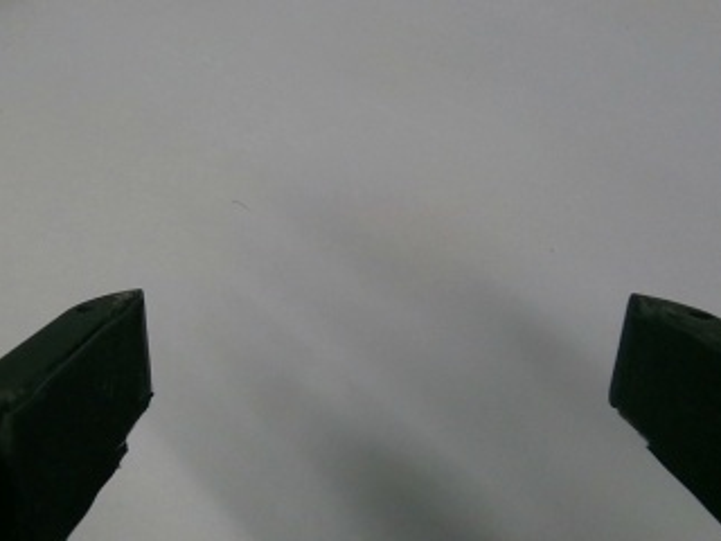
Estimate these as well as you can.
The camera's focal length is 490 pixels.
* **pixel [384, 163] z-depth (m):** 0.207
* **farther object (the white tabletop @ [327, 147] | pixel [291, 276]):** white tabletop @ [327, 147]
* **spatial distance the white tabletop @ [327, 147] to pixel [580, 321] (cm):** 12.0
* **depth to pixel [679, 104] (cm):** 22.3
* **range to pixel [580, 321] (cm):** 16.8
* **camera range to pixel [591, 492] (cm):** 13.9
